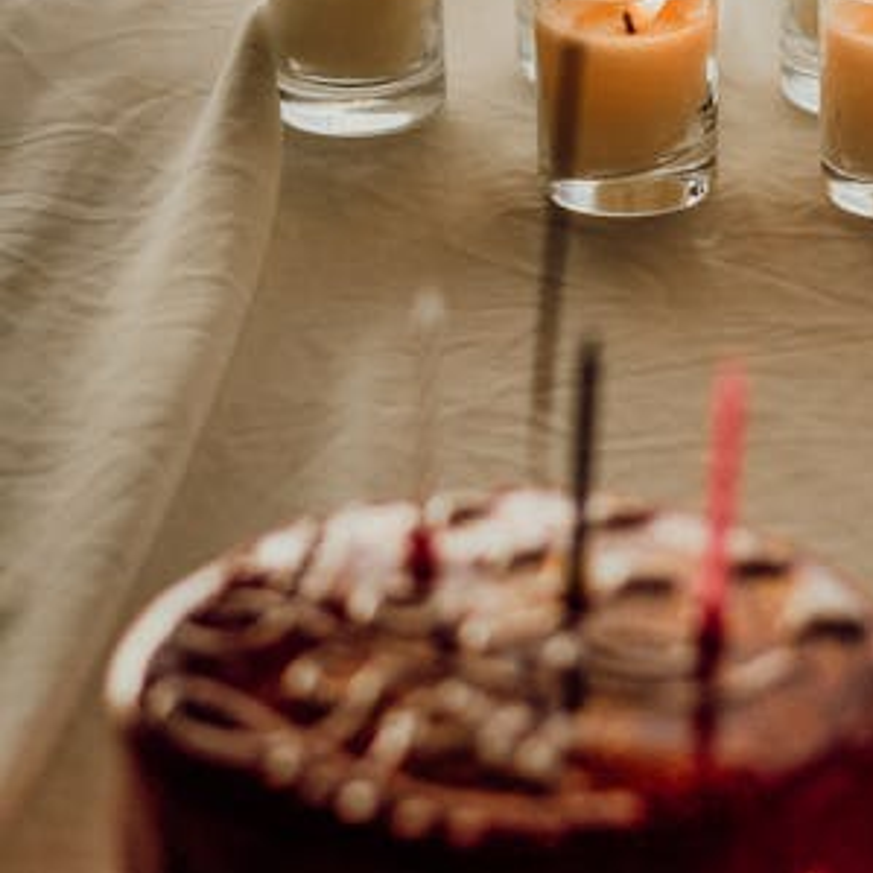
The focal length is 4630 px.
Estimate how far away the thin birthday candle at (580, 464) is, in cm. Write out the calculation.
Opposite edges: (589, 337), (573, 628)
True span ≈ 5.9 cm
Span in the image = √((589 - 573)² + (628 - 337)²) = 291 px
Depth = focal length × true span / span in the image = 4630 × 5.9 / 291 = 93.9 cm
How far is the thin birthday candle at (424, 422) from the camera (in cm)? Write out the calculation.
Opposite edges: (428, 292), (424, 591)
True span ≈ 6.3 cm
Span in the image = √((428 - 424)² + (591 - 292)²) = 299 px
Depth = focal length × true span / span in the image = 4630 × 6.3 / 299 = 97.6 cm
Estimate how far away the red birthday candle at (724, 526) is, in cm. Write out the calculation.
Opposite edges: (732, 372), (706, 680)
True span ≈ 6.1 cm
Span in the image = √((732 - 706)² + (680 - 372)²) = 309 px
Depth = focal length × true span / span in the image = 4630 × 6.1 / 309 = 91.4 cm
